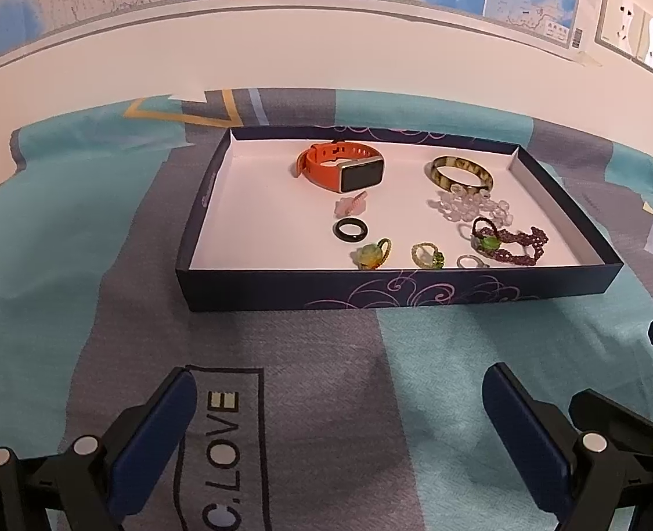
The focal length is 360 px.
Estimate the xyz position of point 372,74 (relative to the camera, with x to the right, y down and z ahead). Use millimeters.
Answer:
(49, -212, 352)

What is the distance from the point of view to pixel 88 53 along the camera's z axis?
11.58 inches

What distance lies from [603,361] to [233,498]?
22.4cm

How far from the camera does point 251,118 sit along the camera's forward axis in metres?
0.358

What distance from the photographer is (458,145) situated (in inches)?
12.74

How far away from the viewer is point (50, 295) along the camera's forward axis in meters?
0.183

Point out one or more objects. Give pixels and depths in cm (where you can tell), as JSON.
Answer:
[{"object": "plain black ring", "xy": [351, 229]}, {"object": "bedspread", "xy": [324, 474], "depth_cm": 13.1}, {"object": "thin silver ring", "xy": [470, 262]}, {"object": "clear beaded bracelet", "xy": [469, 203]}, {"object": "dark purple beaded bracelet", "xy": [519, 244]}, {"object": "mottled olive bangle", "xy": [462, 172]}]

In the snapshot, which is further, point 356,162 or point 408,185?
point 408,185

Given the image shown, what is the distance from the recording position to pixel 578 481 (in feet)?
0.164

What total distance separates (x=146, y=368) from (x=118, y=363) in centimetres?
1.8

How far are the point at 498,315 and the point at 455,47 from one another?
0.309 meters

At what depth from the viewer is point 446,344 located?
0.183 meters

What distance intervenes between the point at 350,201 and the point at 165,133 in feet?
0.809

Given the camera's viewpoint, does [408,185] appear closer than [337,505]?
No

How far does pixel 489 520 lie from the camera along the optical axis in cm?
11.3

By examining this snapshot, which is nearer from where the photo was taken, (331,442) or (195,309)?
(331,442)

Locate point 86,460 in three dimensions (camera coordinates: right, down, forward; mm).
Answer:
(-53, 42, 56)

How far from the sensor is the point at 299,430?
0.146 meters
